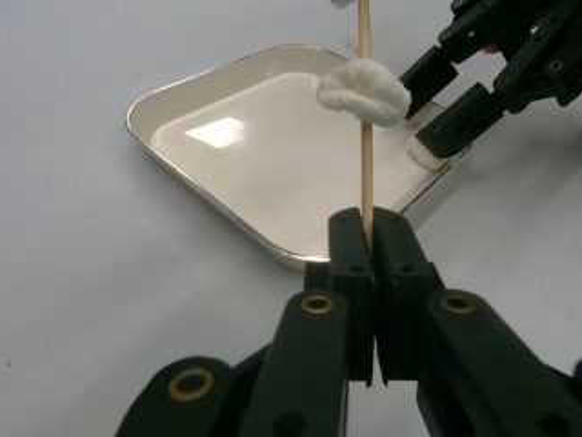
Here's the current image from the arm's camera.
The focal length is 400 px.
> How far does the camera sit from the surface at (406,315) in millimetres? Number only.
75
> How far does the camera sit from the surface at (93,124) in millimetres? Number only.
233
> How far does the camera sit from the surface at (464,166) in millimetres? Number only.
227
